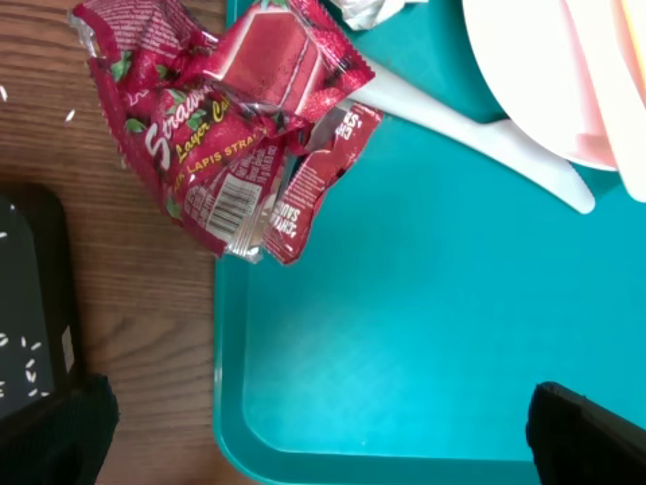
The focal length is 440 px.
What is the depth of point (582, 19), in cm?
19.8
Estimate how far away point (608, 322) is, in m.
0.263
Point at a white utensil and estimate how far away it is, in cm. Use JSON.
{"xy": [634, 140], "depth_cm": 20.0}
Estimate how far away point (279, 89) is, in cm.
18.2
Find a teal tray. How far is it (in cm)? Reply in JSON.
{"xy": [463, 294], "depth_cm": 25.2}
